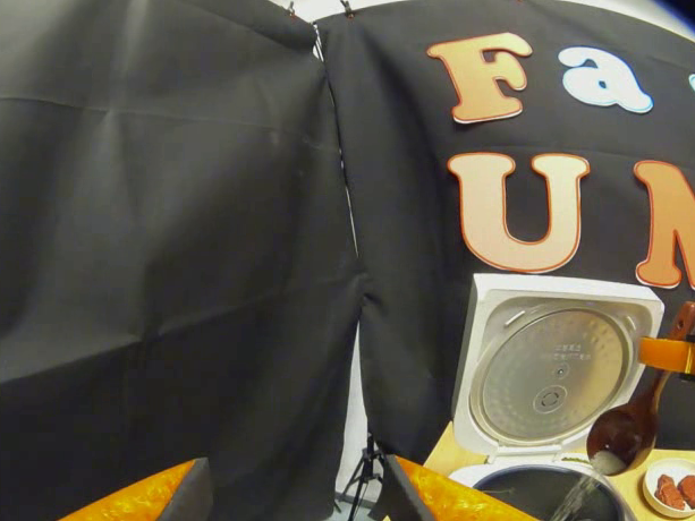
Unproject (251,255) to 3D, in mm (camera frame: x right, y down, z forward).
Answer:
(-181, -13, 670)

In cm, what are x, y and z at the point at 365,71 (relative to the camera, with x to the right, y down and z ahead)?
(8.3, -68.5, 101.0)

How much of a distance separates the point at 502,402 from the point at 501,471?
109mm

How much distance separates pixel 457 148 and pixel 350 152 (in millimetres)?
311

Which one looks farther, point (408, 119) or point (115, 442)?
point (408, 119)

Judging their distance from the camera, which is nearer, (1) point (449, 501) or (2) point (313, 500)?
(1) point (449, 501)

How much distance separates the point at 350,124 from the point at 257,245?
58.3cm

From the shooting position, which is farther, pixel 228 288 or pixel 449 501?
pixel 228 288

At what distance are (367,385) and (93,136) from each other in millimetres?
1000

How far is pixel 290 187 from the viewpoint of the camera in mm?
799

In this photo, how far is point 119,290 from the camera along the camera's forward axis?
41.3 centimetres

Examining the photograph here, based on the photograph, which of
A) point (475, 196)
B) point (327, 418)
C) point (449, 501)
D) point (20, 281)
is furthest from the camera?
point (327, 418)

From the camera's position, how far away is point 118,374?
1.299 ft

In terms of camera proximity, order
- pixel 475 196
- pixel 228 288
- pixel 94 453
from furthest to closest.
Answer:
pixel 475 196
pixel 228 288
pixel 94 453

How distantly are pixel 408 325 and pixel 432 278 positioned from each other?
0.545 feet

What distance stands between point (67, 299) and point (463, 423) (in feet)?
1.676

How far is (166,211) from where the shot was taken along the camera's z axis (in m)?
0.493

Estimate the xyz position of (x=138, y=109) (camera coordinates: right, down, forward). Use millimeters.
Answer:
(-313, -295, 467)

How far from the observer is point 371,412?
3.358ft

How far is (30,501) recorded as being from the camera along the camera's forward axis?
226 mm

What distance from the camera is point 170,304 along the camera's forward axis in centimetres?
49.0

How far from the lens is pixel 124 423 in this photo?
39.4 centimetres

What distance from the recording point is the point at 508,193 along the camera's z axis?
0.805 m
